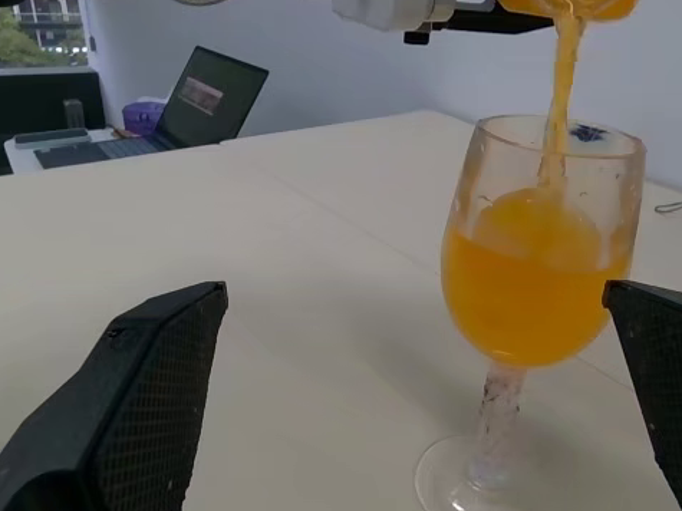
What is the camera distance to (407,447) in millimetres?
296

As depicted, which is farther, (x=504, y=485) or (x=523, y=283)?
(x=504, y=485)

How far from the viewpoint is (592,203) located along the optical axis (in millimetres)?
182

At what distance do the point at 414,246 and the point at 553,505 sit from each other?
0.896 ft

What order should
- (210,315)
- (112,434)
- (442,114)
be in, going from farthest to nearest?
(442,114), (210,315), (112,434)

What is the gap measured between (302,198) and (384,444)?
0.344 metres

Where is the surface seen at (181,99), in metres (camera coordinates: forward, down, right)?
(1.280, -0.352, -0.359)

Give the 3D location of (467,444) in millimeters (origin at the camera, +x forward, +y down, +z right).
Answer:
(298, 100, 67)

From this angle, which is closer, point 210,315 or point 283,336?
point 210,315

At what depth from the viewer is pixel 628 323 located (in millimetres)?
95

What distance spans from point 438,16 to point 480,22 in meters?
0.059

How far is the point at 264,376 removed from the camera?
346 millimetres

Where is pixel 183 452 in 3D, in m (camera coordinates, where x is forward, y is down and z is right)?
(0.079, 0.027, -0.022)

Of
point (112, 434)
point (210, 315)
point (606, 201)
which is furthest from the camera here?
point (606, 201)

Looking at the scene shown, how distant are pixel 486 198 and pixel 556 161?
0.027m

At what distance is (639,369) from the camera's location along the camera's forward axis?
9.1cm

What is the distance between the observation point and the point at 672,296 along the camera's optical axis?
8.5cm

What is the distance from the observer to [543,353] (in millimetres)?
205

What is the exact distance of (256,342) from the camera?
37.7 centimetres

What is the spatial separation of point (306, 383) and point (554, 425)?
0.144 m

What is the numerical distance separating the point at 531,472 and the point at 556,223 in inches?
6.16

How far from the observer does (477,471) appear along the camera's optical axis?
27.5cm
